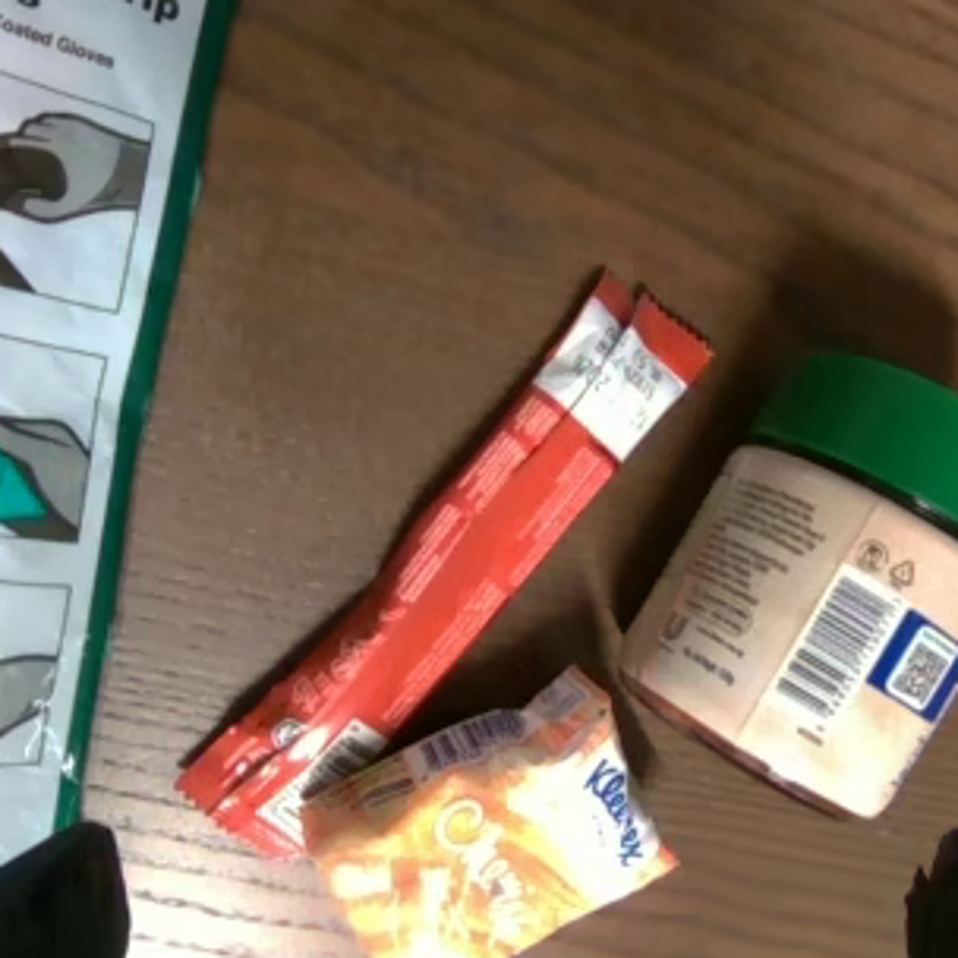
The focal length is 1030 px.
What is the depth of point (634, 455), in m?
0.25
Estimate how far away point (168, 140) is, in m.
0.20
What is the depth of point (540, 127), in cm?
23.1
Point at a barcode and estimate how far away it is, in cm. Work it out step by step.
Location: (817, 682)
Opposite edges: (804, 708), (873, 591)
Apparent size = √((873 - 804)² + (708 - 591)²) = 136 px
True size ≈ 2.6 cm
Depth = focal length · true size / apparent size = 1030 · 2.6 / 136 = 19.7 cm
